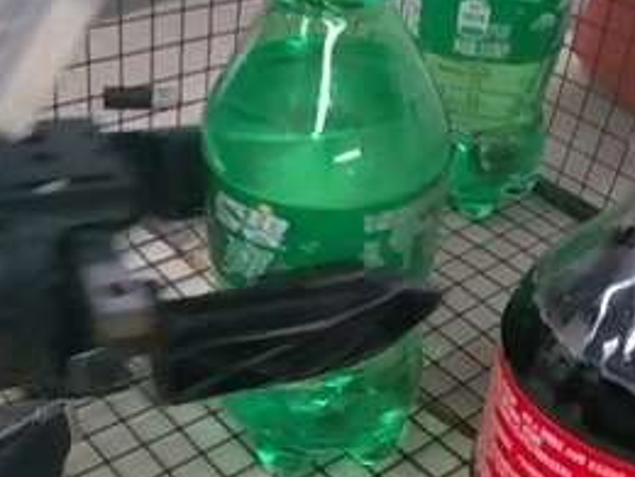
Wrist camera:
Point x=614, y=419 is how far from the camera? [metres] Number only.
0.171
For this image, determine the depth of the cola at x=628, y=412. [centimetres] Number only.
16.9
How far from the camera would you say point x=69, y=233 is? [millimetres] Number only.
217
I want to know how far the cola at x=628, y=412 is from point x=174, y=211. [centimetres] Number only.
16.8
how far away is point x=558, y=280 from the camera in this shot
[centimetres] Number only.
18.7
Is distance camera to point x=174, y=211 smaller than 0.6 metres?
yes
